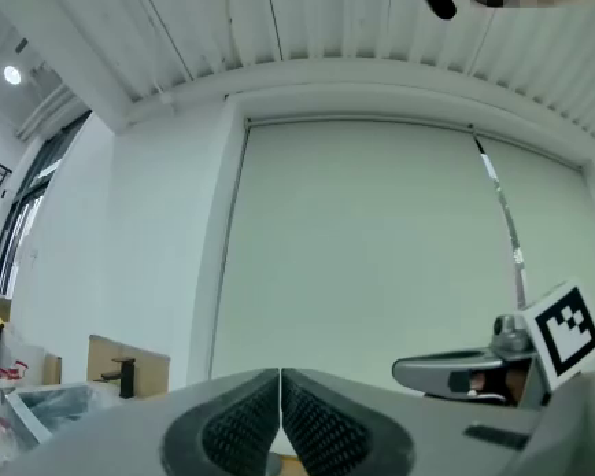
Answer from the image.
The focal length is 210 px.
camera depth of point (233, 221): 114.0 cm
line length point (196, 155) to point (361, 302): 125.6 cm
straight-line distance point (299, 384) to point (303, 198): 111.5 cm
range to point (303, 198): 115.8 cm
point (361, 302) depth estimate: 90.0 cm
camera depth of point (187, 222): 96.6 cm
